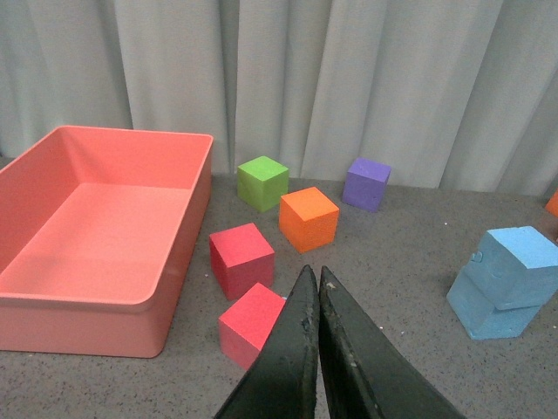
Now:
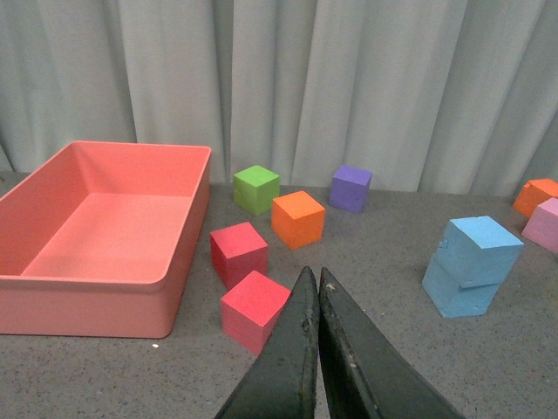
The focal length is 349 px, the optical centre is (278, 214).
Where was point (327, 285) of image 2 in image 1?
on the gripper
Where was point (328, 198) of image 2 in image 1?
[341, 194]
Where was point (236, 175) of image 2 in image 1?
[241, 166]
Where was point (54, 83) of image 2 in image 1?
[40, 59]
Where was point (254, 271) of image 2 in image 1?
[258, 284]
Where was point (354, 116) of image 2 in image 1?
[373, 103]
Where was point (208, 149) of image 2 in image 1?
[210, 138]
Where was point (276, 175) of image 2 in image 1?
[285, 168]
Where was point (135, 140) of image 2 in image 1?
[130, 126]
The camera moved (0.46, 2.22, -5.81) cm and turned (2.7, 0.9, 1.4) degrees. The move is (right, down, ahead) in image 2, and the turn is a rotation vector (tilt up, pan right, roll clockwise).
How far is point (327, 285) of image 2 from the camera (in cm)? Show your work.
Same point in image 1: it moves with the camera, so can't triangulate
Estimated depth ≈ 8.9 cm
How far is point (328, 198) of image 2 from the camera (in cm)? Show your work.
Same point in image 1: (341, 194)
Lens distortion: small
Without the rotation = (341, 194) rotated by (-2.7, -0.9, -1.4) degrees = (335, 209)
Parallax in y = 209 - 198 = 11 px
Pixels from centre = 209 - 214 = -5 px
Depth = (focal length * move down - pixels from centre * move ahead) / parallax = (349 * 2.22 - (-5) * (-5.81)) / 11 = (774.78 - 29.05) / 11 = 745.73 / 11 = 67.8 cm
